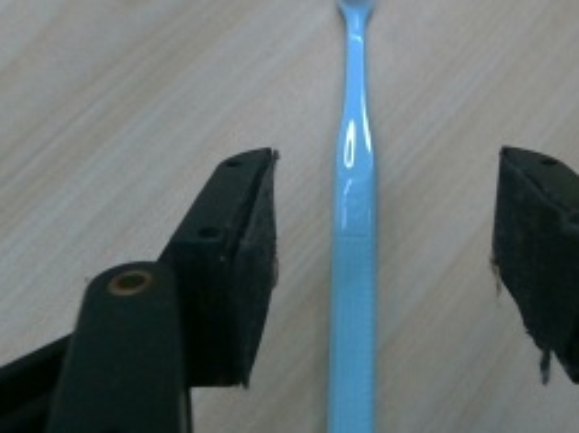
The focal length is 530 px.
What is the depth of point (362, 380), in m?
0.141
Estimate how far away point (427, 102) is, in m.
0.168
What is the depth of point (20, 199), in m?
0.156
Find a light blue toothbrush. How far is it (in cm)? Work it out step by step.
Pixel: (354, 197)
Edge pixels: (335, 180), (374, 180)
Size in the image = 374 - 335 = 39 px
Actual size ~ 1.1 cm
Distance from the camera = focal length * actual size / size in the image = 530 * 1.1 / 39 = 14.9 cm
